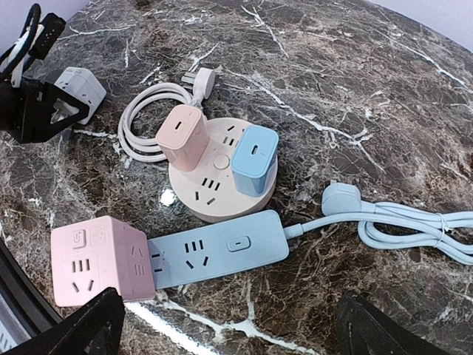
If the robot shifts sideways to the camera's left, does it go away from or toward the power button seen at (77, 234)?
toward
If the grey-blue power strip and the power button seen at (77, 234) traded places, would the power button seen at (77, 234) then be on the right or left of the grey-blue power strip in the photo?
right
